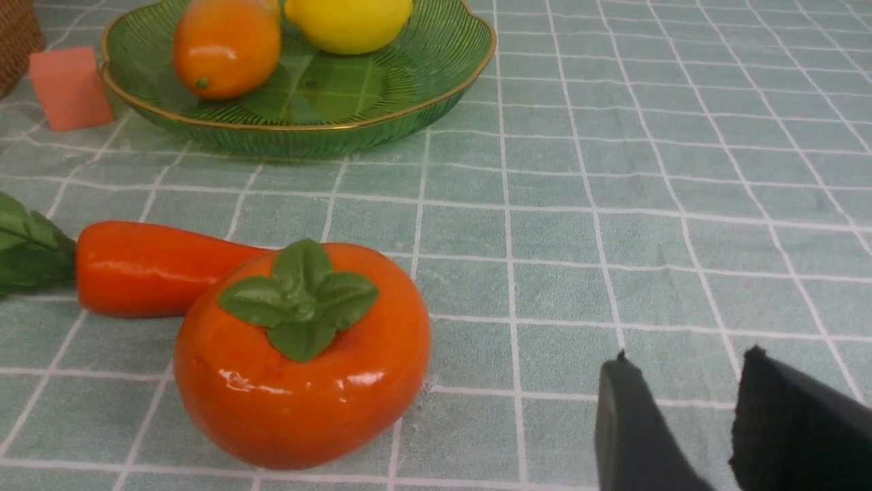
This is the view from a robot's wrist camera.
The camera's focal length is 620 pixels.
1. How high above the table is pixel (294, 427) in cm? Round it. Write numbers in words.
four centimetres
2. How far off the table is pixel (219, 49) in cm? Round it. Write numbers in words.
four centimetres
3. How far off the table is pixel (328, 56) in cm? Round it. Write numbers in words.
zero centimetres
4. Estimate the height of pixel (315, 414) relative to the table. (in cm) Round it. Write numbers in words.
five centimetres
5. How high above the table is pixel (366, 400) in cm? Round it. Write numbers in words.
five centimetres
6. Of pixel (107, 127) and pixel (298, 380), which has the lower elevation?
pixel (107, 127)
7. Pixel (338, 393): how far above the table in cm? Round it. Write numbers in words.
five centimetres
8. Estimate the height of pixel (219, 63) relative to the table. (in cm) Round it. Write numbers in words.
four centimetres
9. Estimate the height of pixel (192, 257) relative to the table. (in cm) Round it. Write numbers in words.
three centimetres
